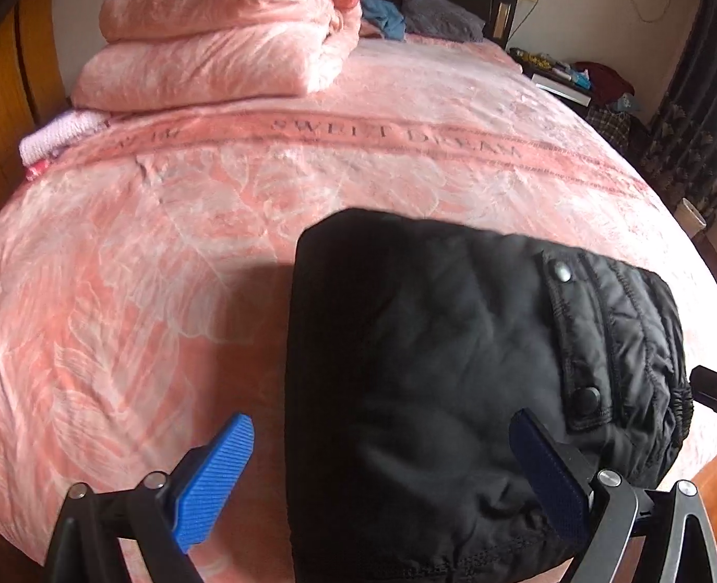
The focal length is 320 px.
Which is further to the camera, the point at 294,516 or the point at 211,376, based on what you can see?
the point at 211,376

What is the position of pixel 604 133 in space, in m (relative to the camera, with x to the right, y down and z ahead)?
(1.633, -1.140, 1.500)

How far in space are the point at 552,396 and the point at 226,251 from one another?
292 mm

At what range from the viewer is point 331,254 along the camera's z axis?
0.217 m

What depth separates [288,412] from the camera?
0.183 m

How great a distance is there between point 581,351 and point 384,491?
139 mm

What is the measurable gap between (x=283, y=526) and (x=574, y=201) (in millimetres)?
547

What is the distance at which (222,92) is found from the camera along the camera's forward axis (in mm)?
493

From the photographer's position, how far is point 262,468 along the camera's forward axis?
18.5 centimetres

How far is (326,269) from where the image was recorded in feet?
0.702

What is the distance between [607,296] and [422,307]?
0.138 meters

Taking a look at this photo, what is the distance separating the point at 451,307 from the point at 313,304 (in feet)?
0.294

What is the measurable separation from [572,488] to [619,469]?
0.454 ft

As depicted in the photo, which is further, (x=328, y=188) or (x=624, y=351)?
(x=328, y=188)

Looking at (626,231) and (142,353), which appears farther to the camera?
(626,231)

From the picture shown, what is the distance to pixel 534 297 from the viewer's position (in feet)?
0.561

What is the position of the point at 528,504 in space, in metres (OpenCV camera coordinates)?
(0.086, 0.108, 0.119)

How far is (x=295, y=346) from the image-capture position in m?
0.205

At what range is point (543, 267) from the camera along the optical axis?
18.0 cm

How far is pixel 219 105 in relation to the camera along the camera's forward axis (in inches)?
19.98

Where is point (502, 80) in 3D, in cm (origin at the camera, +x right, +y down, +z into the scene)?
(46.2, -72.7, 82.3)

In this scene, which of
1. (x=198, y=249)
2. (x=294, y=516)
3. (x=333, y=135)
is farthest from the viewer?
(x=333, y=135)

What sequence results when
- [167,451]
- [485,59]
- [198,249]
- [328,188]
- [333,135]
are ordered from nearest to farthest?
[167,451] → [198,249] → [328,188] → [333,135] → [485,59]
